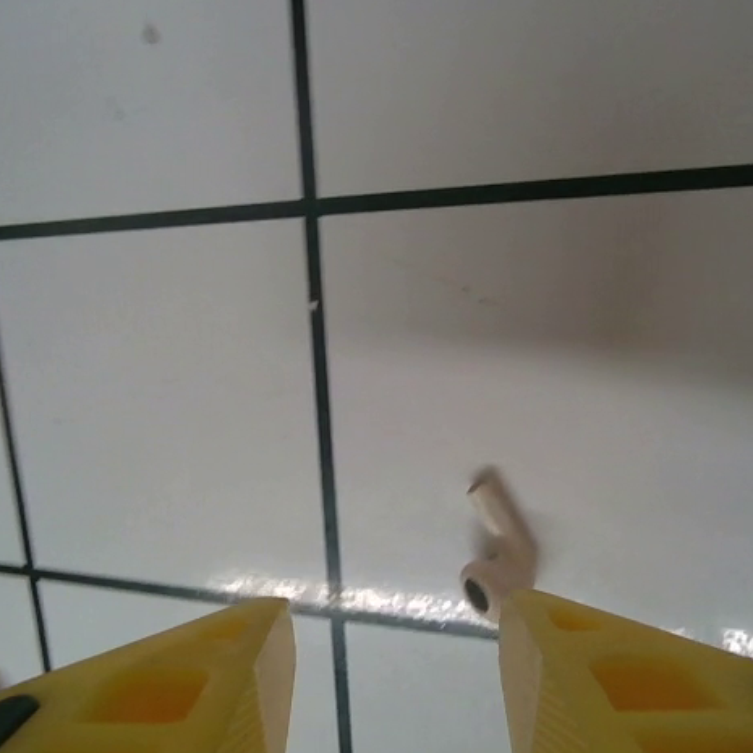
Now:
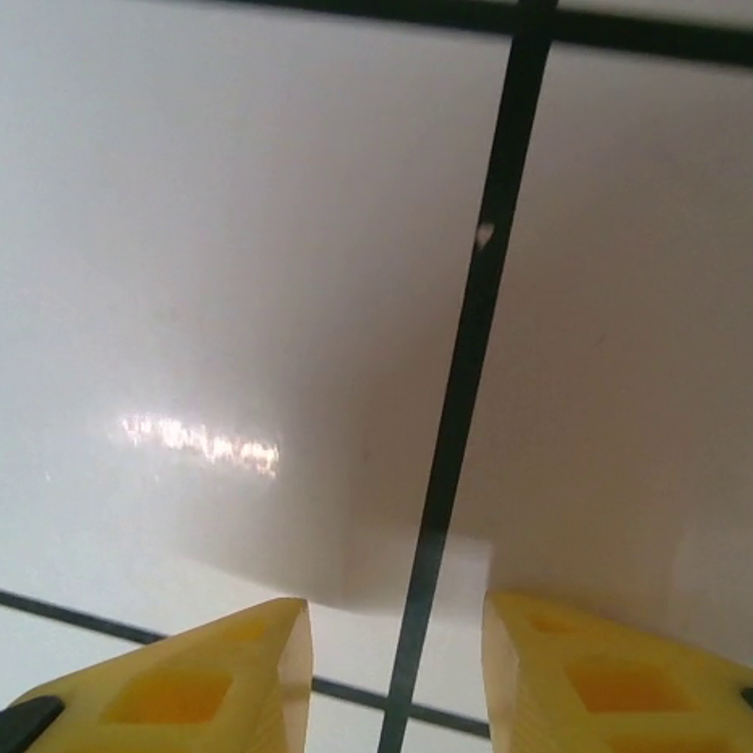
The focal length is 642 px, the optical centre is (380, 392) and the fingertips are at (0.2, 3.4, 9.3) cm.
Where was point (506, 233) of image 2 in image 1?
[321, 304]
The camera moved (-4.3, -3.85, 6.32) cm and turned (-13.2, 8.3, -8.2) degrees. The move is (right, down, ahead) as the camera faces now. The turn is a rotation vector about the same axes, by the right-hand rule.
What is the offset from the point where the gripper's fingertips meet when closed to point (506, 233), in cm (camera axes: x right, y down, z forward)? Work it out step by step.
In image 1: (321, 304)
Lens distortion: small
With the camera's turn undone = (321, 304) rotated by (13.2, -8.3, 8.2) degrees = (244, 126)
Parallax in x = 244 - 506 = -262 px
Pixels from centre = 244 - 380 = -136 px
Depth = (focal length · move right - pixels from centre · move ahead) / parallax = (642 · (-4.3) - (-136) · 6.32) / (-262) = (-2760.6 - (-859.52)) / (-262) = -1901.08 / (-262) = 7.3 cm
Right of the camera = (x - centre x) · depth / focal length = (506 - 380) · 7.3 / 642 = 1.4 cm
Down from the camera = (y - centre y) · depth / focal length = (233 - 392) · 7.3 / 642 = -1.8 cm
From the fingertips = (right, down, depth) - fingertips = (1.4, -1.8, 7.3) - (0.2, 3.4, 9.3) = (1.2, -5.2, -2.0) cm
Between the fingers? no
